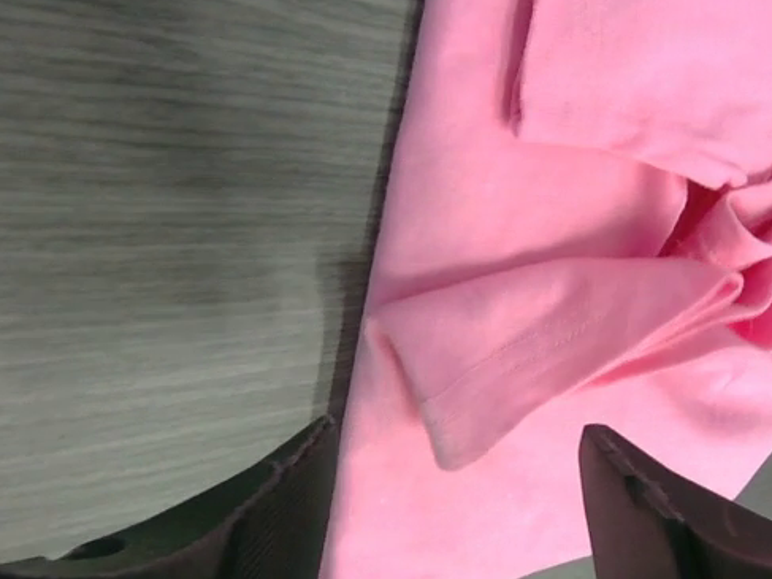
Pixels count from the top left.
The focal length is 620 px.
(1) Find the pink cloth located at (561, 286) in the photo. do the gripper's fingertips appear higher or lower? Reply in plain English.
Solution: The gripper's fingertips are lower in the photo.
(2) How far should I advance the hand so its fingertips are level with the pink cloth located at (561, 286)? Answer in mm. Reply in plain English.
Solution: Along where the gripper points, the separation between its tips and the pink cloth located at (561, 286) is 57 millimeters.
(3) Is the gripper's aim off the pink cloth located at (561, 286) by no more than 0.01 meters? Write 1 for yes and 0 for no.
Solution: 0
